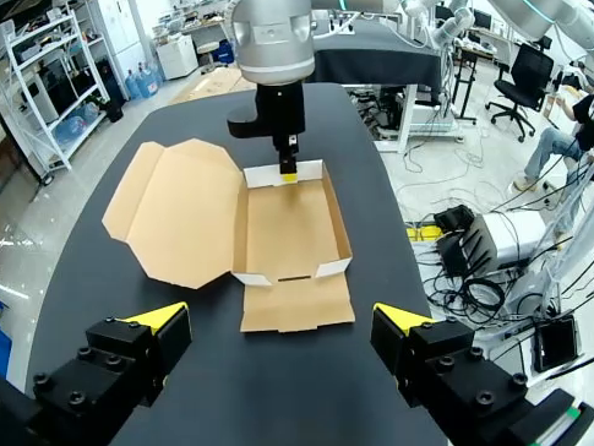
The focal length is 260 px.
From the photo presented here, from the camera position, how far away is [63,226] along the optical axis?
4.967 ft

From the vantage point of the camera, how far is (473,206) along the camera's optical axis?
1.367 metres

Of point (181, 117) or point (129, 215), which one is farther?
point (181, 117)

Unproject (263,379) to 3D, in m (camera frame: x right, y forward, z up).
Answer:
(-0.036, 0.265, -0.186)

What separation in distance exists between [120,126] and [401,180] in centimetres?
308.6

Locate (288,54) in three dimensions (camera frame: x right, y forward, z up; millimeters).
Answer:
(-7, 249, 190)

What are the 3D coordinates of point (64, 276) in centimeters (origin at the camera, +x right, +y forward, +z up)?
(-47.1, 36.0, -11.5)

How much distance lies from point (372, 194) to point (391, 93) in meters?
1.689

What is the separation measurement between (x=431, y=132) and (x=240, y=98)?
1.546 metres

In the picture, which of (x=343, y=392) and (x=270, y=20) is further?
(x=343, y=392)

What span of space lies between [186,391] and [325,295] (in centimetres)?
22.1

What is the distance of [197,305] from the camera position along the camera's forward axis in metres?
0.328

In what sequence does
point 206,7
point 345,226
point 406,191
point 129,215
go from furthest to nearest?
1. point 206,7
2. point 406,191
3. point 345,226
4. point 129,215

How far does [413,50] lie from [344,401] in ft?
4.920

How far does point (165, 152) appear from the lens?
36.8 cm

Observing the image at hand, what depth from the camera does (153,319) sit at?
0.085 m

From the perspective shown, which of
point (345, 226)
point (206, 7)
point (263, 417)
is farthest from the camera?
point (206, 7)

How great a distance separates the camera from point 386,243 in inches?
14.57

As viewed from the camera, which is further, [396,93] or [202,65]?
[202,65]

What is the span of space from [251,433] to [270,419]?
0.094ft

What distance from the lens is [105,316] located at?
31.3cm

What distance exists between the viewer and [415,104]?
154.0 cm

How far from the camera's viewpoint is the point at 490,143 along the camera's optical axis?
175.8cm
